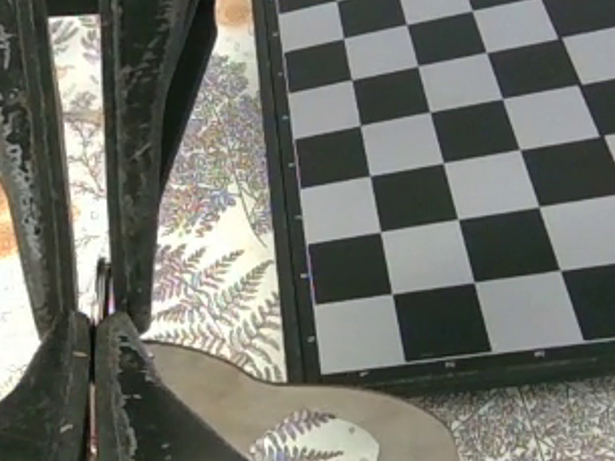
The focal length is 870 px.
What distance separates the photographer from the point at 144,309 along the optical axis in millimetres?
151

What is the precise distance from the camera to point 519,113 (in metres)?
0.472

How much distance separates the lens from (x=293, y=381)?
396 mm

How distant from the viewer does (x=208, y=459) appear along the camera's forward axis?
8.3 cm

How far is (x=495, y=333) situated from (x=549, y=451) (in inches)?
2.04

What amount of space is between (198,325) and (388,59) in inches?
7.31

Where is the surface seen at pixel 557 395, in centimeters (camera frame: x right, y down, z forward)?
(10.2, 7.0, 40.3)

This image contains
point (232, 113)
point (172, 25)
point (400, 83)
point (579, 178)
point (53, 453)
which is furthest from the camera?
point (232, 113)

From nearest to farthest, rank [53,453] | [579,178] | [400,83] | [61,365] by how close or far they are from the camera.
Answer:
[53,453] < [61,365] < [579,178] < [400,83]

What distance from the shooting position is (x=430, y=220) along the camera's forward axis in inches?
17.34

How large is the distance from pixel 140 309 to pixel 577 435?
0.286 meters

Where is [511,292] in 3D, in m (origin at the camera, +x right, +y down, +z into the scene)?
(0.085, 0.027, 0.411)

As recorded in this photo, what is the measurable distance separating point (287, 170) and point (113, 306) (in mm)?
328

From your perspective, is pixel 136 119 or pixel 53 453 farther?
pixel 136 119

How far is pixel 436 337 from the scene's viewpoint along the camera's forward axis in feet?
1.321

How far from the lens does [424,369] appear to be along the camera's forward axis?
0.394 metres

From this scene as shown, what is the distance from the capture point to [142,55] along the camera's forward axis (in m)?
0.137

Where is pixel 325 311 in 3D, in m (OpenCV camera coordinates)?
(0.006, 0.037, 0.418)

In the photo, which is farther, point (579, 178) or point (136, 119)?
point (579, 178)

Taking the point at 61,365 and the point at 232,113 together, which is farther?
the point at 232,113

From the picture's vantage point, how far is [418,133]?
474 millimetres

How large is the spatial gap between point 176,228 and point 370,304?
126 millimetres

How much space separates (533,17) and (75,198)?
0.900 ft
